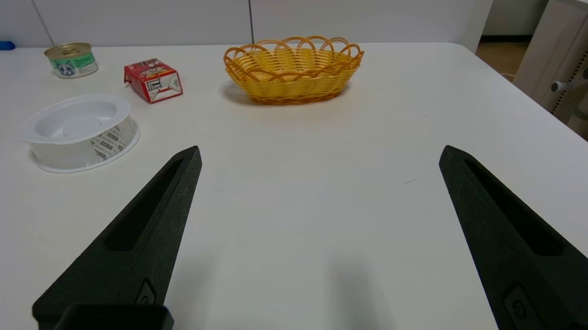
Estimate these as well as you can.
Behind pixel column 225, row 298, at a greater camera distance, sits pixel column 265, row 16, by 37.3 cm.
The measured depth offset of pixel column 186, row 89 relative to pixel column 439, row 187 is 16.9 cm.
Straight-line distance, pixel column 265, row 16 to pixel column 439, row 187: 45.5 cm.
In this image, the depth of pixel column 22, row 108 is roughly 42.7 cm.
